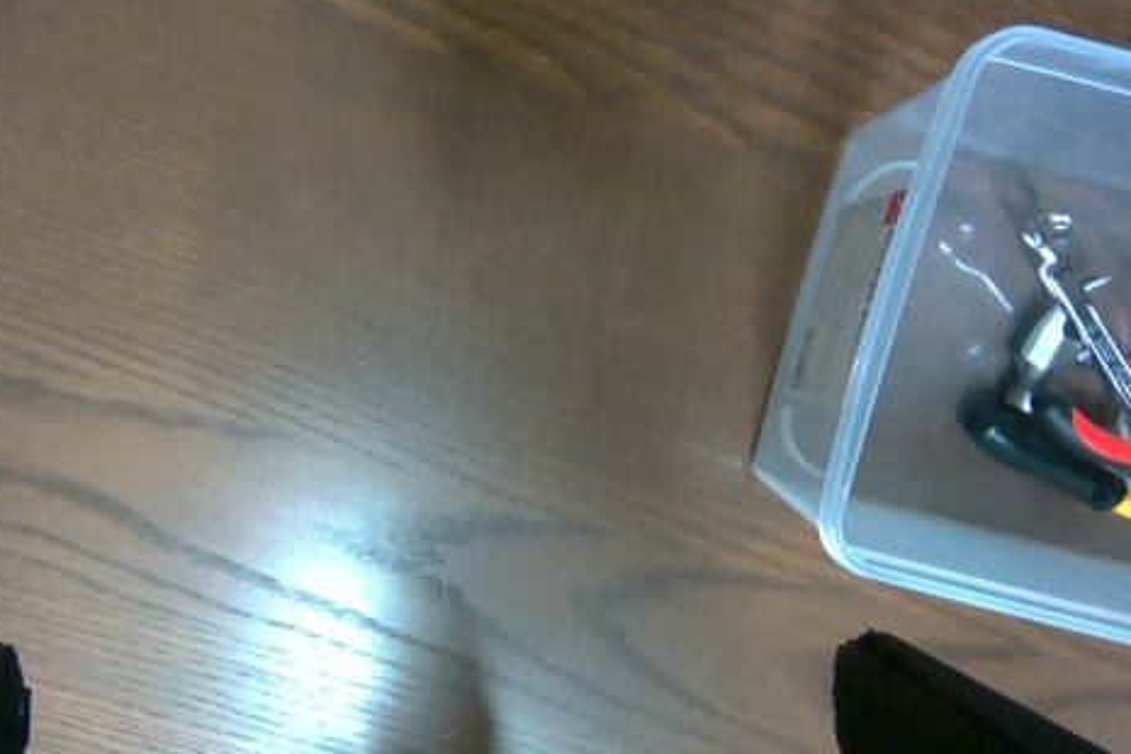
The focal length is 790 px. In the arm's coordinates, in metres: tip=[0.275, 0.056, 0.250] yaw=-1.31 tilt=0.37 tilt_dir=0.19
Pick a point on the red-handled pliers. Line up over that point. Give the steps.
Red-handled pliers: pixel (1127, 456)
Going straight down, the gripper lands at: (438, 418)
Offset right in the image ~ 0.310 m
Offset up in the image ~ -0.014 m
Image right, in the arm's axes = (cos(yaw), sin(yaw)) = (cos(-1.31), sin(-1.31)) = (0.258, -0.966)
Image up, in the arm's axes = (-sin(yaw), cos(yaw)) = (0.966, 0.258)
Move = offset right * image right + offset up * image up = 0.310 * (0.258, -0.966) + (-0.014) * (0.966, 0.258) = (0.066, -0.303) m
Target = tip + move = (0.275, 0.056) + (0.066, -0.303) = (0.341, -0.247) m
Distance to move = sqrt(0.066**2 + (-0.303)**2) = 0.310 m
Lined up before moving (within 0.02 m)? 0.310 >= 0.02, so no
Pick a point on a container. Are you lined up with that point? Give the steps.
Container: pixel (1068, 125)
Going straight down, the gripper lands at: (438, 418)
Offset right in the image ~ 0.239 m
Offset up in the image ~ 0.119 m
Image right, in the arm's axes = (cos(yaw), sin(yaw)) = (cos(-1.31), sin(-1.31)) = (0.258, -0.966)
Image up, in the arm's axes = (-sin(yaw), cos(yaw)) = (0.966, 0.258)
Move = offset right * image right + offset up * image up = 0.239 * (0.258, -0.966) + 0.119 * (0.966, 0.258) = (0.177, -0.200) m
Target = tip + move = (0.275, 0.056) + (0.177, -0.200) = (0.452, -0.144) m
Distance to move = sqrt(0.177**2 + (-0.200)**2) = 0.267 m
Lined up (within 0.02 m)? 0.267 >= 0.02, so no
